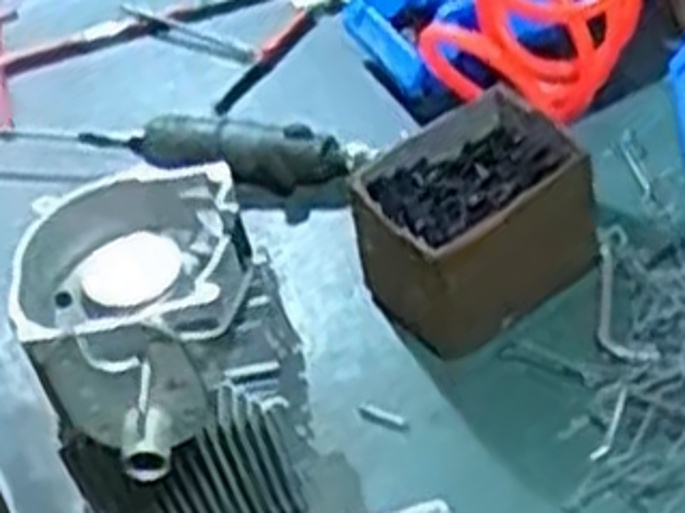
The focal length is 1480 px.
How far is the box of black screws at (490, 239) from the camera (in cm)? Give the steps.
Edges: (371, 297), (584, 147)
Actual size ≈ 17.3 cm
Size in the image = sqrt((584 - 371)^2 + (297 - 147)^2) = 261 px
Distance from the camera = focal length * actual size / size in the image = 1480 * 17.3 / 261 = 98.1 cm
